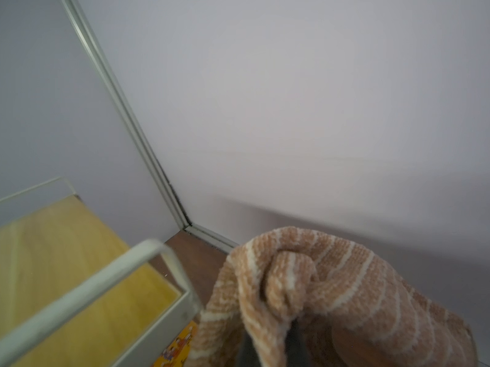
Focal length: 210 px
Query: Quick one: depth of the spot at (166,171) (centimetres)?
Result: 70.5
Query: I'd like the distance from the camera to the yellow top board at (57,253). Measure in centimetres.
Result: 15.5
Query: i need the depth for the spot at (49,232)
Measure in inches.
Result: 7.7
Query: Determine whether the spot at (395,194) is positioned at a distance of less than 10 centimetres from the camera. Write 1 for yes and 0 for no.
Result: 0
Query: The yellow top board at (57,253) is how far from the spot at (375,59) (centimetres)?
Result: 30.2
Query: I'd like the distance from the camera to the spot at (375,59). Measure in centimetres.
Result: 18.8
